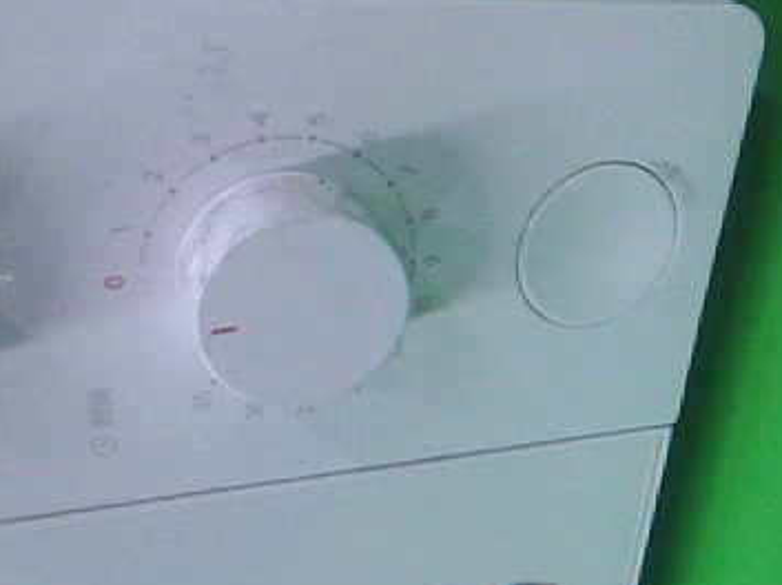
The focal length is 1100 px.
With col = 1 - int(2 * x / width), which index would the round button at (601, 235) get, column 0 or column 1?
column 0

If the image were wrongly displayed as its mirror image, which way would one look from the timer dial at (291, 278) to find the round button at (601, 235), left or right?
left

